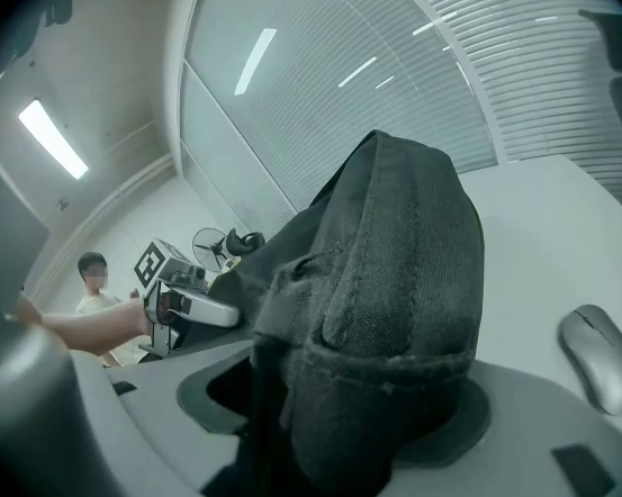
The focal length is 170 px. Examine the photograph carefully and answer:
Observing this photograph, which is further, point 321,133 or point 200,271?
point 321,133

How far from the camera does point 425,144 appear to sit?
0.448 metres

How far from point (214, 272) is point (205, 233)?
694 millimetres

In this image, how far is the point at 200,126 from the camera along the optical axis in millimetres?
1254

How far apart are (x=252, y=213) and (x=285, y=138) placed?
3.308ft

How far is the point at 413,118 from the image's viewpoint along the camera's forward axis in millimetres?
421

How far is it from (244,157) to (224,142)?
27.8cm

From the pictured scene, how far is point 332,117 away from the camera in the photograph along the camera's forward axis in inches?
23.67

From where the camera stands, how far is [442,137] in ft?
1.301

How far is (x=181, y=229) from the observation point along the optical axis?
267.6 centimetres

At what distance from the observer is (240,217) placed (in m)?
2.022

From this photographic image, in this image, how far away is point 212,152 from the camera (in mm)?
1428

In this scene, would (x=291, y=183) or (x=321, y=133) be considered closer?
(x=321, y=133)

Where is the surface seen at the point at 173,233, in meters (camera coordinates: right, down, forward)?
(-2.428, -0.294, 2.604)

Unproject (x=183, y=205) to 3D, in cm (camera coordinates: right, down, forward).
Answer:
(-232.0, -80.7, 272.1)

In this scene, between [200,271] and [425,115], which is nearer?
[200,271]

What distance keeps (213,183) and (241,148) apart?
1045 mm

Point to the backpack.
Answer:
(394,264)
